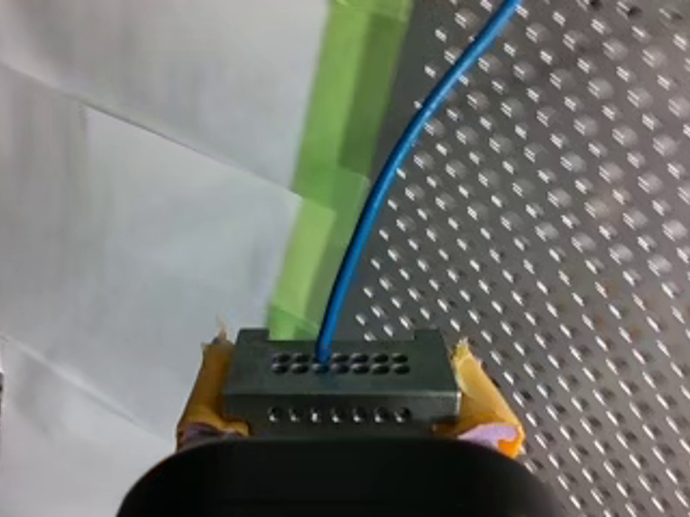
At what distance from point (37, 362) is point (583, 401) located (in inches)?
18.93

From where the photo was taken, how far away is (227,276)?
46.7 cm

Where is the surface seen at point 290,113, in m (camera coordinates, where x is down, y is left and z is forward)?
(-0.093, 0.035, 0.419)

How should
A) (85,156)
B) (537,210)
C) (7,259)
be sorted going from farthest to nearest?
(7,259) > (85,156) > (537,210)

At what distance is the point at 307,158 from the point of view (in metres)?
0.420

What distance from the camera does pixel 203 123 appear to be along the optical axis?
1.476 feet

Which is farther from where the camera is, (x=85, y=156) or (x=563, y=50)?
(x=85, y=156)

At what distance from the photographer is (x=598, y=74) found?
0.344 metres

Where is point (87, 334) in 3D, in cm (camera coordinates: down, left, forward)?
(6.6, 22.3, 55.8)

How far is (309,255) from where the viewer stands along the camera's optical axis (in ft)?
1.417

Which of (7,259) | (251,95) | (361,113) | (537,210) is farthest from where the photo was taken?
(7,259)

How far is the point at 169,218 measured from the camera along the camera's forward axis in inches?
18.95

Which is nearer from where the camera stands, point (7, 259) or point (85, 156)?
point (85, 156)

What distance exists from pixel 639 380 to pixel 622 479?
0.062m

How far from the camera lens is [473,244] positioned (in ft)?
1.267

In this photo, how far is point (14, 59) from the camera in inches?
20.64

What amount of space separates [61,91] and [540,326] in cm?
39.7

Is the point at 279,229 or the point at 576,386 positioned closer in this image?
the point at 576,386

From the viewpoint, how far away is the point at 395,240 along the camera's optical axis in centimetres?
40.5

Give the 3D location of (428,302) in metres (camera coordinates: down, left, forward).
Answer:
(0.028, -0.052, 0.403)

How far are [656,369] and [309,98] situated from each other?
0.257 metres

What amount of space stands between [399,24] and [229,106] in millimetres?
128

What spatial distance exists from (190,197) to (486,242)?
0.704 ft
